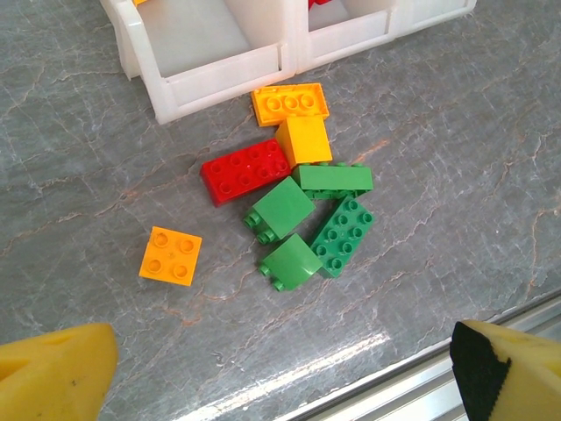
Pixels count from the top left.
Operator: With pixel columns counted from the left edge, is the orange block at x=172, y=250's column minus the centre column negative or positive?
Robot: negative
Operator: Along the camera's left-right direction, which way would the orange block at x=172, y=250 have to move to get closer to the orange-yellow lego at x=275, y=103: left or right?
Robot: right
